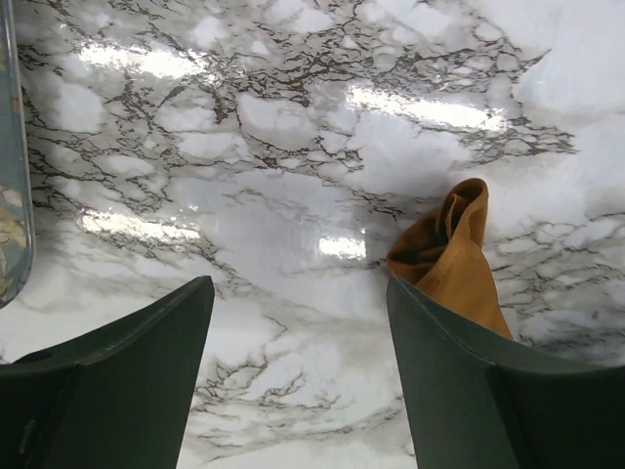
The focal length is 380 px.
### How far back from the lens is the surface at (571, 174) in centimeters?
21.7

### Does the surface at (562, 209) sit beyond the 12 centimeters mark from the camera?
Yes

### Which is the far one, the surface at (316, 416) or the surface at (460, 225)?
surface at (316, 416)

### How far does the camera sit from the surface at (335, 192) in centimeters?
20.2

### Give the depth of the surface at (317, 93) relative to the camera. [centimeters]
18.3

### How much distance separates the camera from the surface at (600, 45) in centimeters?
19.4

